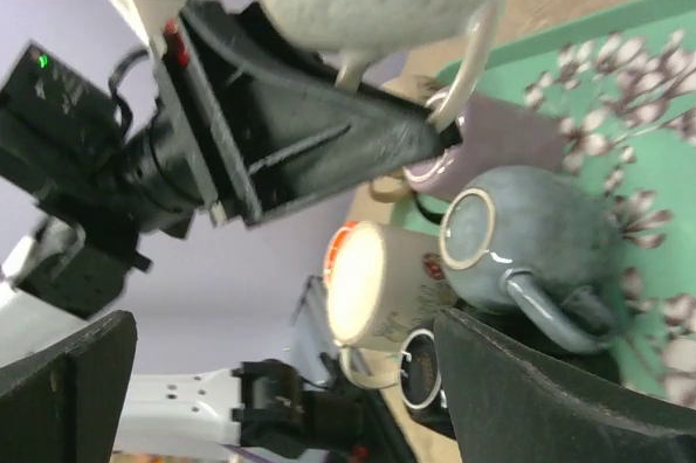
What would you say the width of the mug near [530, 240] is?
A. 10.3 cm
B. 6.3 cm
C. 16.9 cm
A
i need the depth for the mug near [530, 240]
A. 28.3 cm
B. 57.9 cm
A
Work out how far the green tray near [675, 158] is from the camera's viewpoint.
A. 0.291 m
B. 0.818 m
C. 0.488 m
A
